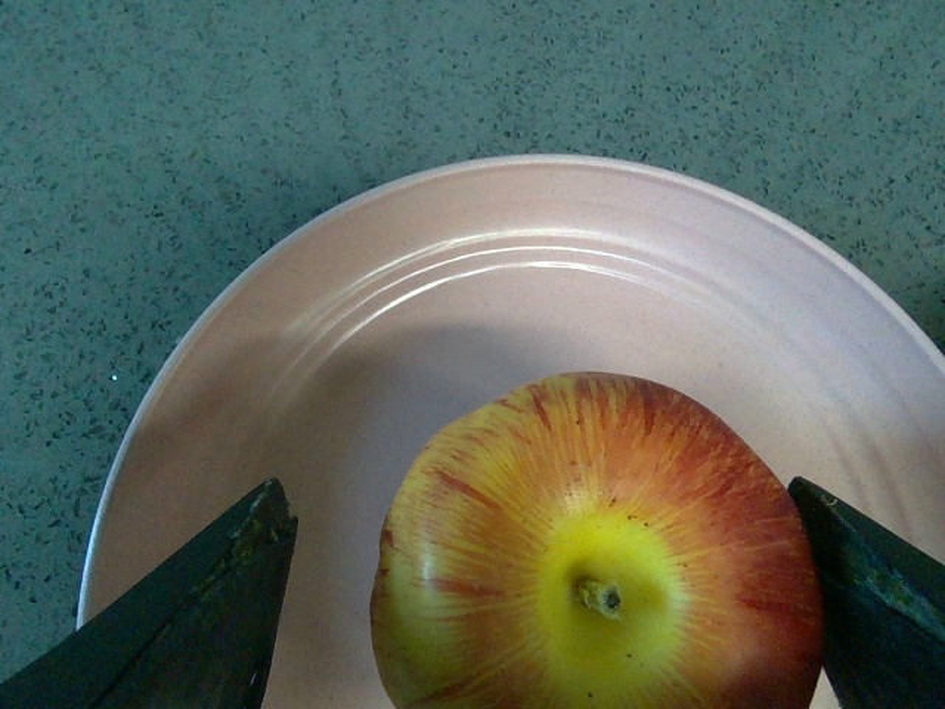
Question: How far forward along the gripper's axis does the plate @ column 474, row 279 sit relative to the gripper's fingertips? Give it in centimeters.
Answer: 7.4

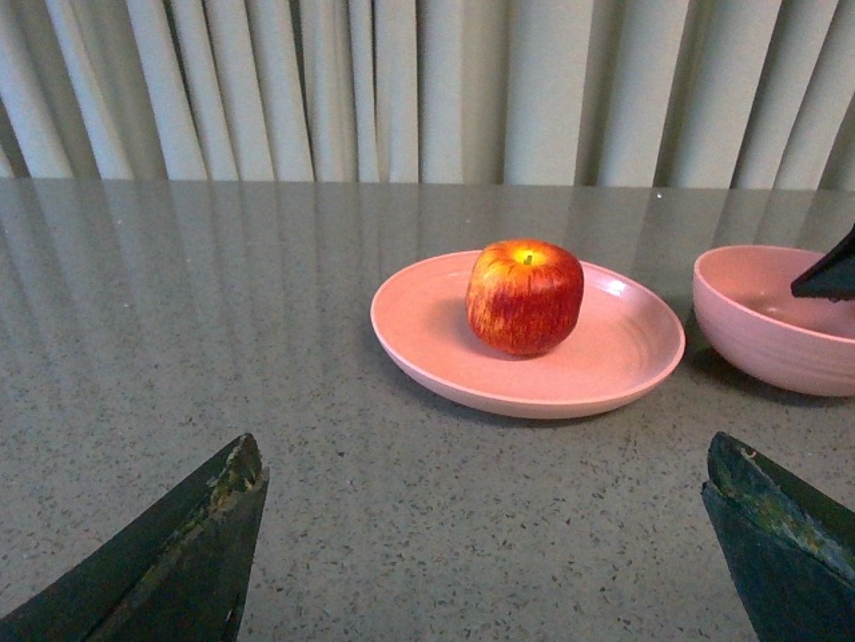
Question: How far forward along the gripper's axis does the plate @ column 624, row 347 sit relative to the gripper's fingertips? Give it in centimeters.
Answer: 21.3

